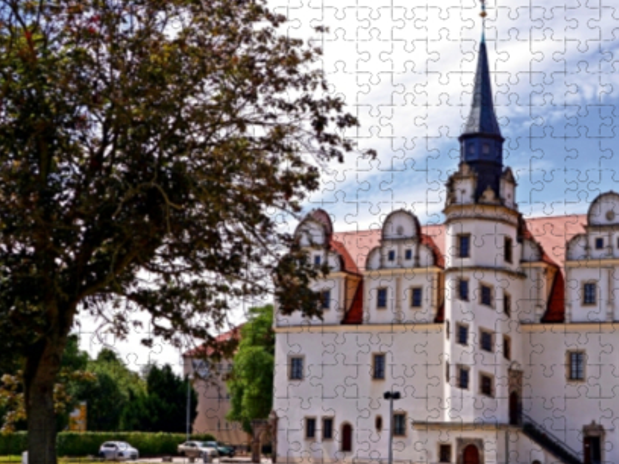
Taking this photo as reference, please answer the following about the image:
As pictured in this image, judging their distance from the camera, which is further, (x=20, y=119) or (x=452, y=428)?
(x=452, y=428)

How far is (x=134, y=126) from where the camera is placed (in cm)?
1734

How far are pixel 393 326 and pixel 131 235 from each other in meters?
35.3

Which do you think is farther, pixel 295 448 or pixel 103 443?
pixel 103 443

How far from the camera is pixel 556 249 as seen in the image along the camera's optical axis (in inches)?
2080

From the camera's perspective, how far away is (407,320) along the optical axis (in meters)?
51.9

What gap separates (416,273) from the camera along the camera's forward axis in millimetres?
52051

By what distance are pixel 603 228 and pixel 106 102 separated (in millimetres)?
35640

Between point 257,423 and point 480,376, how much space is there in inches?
604

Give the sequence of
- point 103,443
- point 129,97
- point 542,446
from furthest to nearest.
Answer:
point 103,443 → point 542,446 → point 129,97

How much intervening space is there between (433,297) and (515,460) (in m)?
8.24

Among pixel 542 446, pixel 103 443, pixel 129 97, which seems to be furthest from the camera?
pixel 103 443

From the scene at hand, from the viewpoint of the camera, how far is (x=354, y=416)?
52757mm

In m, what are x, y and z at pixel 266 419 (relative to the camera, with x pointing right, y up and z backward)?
(-2.37, -10.35, -63.37)

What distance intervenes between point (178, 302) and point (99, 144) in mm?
3075

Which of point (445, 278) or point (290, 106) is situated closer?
point (290, 106)

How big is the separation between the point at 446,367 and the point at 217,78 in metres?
33.6

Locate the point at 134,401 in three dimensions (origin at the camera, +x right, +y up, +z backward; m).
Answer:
(-10.83, -10.50, -71.65)

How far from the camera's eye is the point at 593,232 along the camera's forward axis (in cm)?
4912

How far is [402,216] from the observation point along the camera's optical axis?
53.2 m

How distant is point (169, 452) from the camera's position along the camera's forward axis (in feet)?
216

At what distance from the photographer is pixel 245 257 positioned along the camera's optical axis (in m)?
19.2

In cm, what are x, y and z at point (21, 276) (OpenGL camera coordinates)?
(-436, -68, -1768)
